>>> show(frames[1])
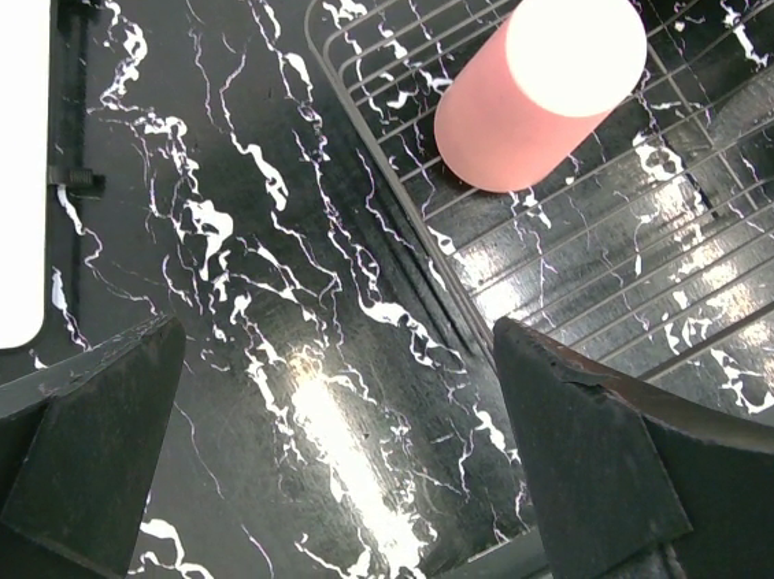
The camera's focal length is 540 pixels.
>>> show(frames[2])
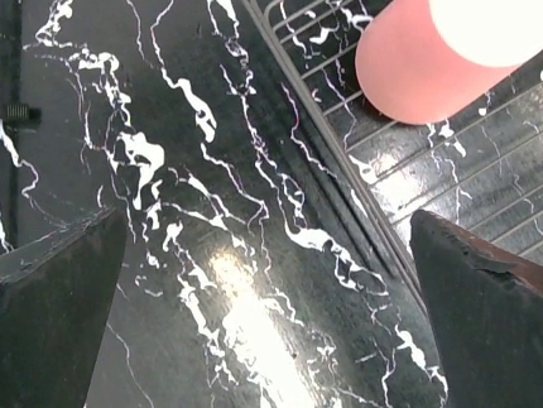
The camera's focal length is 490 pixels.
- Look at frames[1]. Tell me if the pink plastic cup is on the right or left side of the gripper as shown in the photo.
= right
